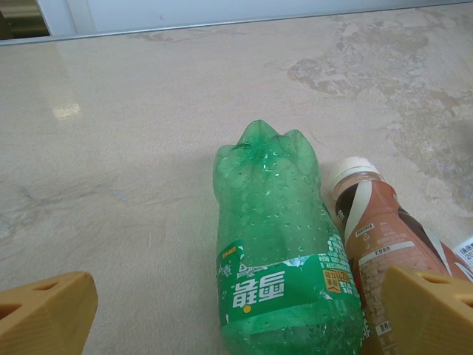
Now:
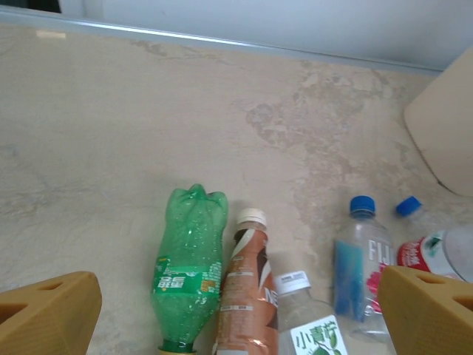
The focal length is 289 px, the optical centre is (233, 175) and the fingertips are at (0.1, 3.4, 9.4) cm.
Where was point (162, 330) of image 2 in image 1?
out of view
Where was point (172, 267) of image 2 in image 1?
[251, 259]
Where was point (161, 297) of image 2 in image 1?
[245, 331]
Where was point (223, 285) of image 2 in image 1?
[360, 283]
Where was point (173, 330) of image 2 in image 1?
out of view
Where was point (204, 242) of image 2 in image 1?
[299, 200]
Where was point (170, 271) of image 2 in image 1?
[249, 268]
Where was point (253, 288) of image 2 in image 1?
[433, 268]
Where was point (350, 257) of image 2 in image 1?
out of view
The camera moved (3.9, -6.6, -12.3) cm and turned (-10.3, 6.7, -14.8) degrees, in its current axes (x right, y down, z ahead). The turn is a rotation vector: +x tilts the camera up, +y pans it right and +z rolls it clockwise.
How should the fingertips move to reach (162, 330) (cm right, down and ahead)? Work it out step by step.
Match in image 1: out of view, so can't triangulate
Estimated depth ≈ 24.2 cm
Right of the camera = (x - centre x) * depth / focal length = (162 - 233) * 24.2 / 289 = -5.9 cm
Down from the camera = (y - centre y) * depth / focal length = (330 - 175) * 24.2 / 289 = 13.0 cm
From the fingertips = (right, down, depth) - fingertips = (-5.9, 13.0, 24.2) - (0.1, 3.4, 9.4) = (-6.0, 9.6, 14.8) cm
If I closed now, would that point be between the fingertips? no
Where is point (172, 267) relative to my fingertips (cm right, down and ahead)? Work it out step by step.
Match in image 1: (251, 259)
Lens distortion: small
Without the rotation = (251, 259) rotated by (10.3, -6.7, 14.8) degrees = (203, 203)
Parallax in y = 203 - 267 = -64 px
Pixels from centre = 203 - 175 = 28 px
Depth = (focal length * move down - pixels from centre * move ahead) / parallax = (289 * (-6.6) - 28 * (-12.3)) / (-64) = (-1907.4 - (-344.4)) / (-64) = -1563 / (-64) = 24.4 cm
Right of the camera = (x - centre x) * depth / focal length = (172 - 233) * 24.4 / 289 = -5.2 cm
Down from the camera = (y - centre y) * depth / focal length = (267 - 175) * 24.4 / 289 = 7.8 cm
From the fingertips = (right, down, depth) - fingertips = (-5.2, 7.8, 24.4) - (0.1, 3.4, 9.4) = (-5.3, 4.4, 15.0) cm
If I closed now, would that point be between the fingertips? no
